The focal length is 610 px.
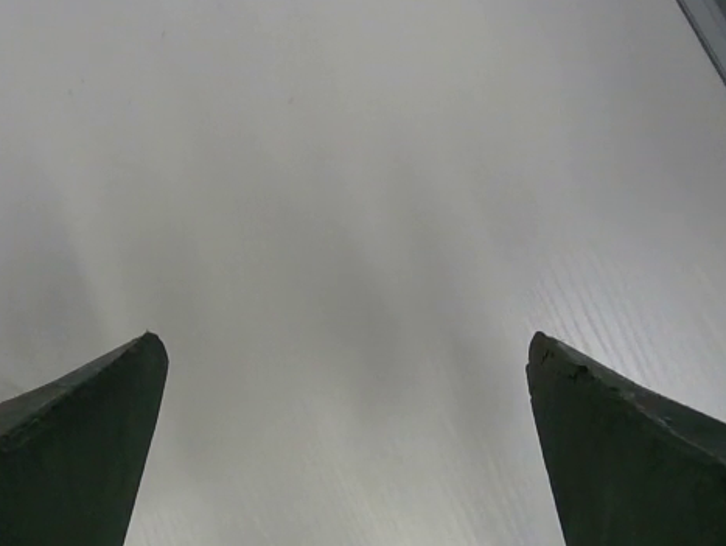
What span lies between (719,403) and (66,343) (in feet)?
0.997

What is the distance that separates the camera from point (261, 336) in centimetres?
28.9

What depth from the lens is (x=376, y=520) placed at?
271 millimetres

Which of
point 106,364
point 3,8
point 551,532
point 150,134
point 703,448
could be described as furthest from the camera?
point 3,8

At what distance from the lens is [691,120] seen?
0.266 meters

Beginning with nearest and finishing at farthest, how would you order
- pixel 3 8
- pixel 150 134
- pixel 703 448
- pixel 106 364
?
pixel 703 448, pixel 106 364, pixel 150 134, pixel 3 8

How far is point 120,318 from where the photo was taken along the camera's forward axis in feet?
0.994

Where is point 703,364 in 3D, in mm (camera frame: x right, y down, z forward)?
(143, 38, 254)

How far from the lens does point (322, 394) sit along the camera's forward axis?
28.1 centimetres

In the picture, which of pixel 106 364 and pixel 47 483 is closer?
pixel 47 483

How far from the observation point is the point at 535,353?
0.484 feet

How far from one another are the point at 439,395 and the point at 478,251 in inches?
2.64

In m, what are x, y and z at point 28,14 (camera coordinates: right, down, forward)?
(-0.185, -0.143, 0.331)

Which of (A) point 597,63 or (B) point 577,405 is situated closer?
(B) point 577,405

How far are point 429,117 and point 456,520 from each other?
0.182 m

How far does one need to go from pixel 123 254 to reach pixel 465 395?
18.2 cm

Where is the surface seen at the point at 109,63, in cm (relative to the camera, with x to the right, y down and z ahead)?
(-13.4, -11.1, 31.9)

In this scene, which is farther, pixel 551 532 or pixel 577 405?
pixel 551 532

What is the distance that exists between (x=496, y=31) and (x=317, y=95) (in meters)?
0.090

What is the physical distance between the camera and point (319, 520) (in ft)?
0.902

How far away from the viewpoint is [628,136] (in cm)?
26.9

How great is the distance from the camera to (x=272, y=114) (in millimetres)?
300

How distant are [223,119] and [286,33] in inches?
2.11
